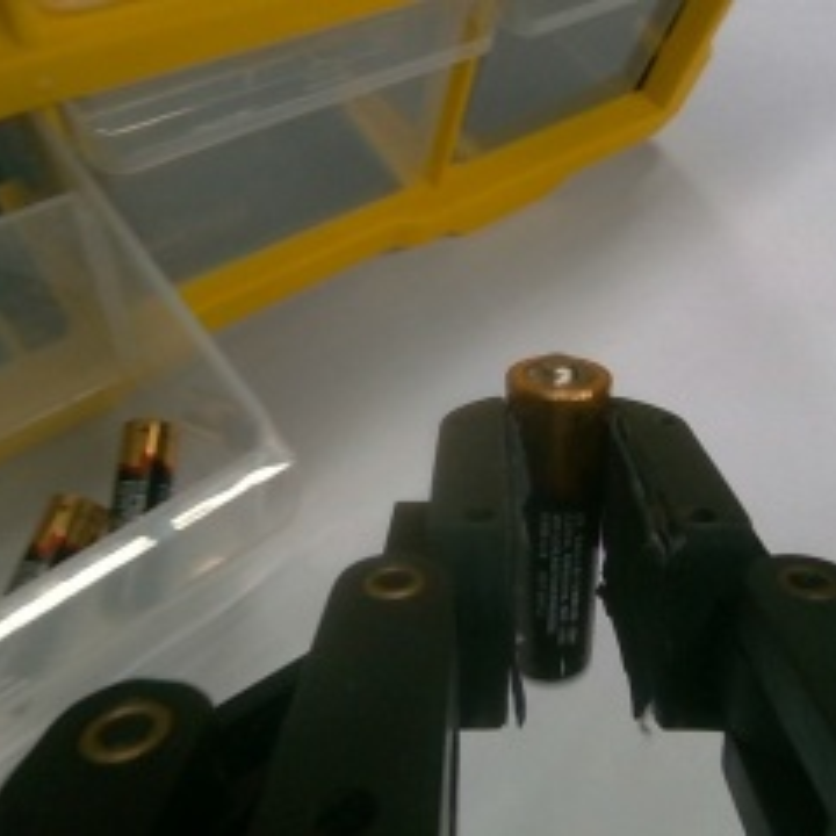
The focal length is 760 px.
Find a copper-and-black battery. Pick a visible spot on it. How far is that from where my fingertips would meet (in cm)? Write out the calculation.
Where the fingertips would meet: at (552, 461), depth ≈ 11.2 cm
Copper-and-black battery: at (559, 388), depth ≈ 8.8 cm
Ahead = object depth - fingertip depth = 8.8 - 11.2 = -2.4 cm
Right of the fingertips ≈ -0.2 cm
Down from the fingertips ≈ -1.0 cm
Distance = √(ahead² + right² + down²) = √((-2.4)² + (-0.2)² + (-1.0)²) = 2.6 cm
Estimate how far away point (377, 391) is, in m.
0.26
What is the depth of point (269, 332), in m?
0.26
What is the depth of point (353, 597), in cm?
6.8
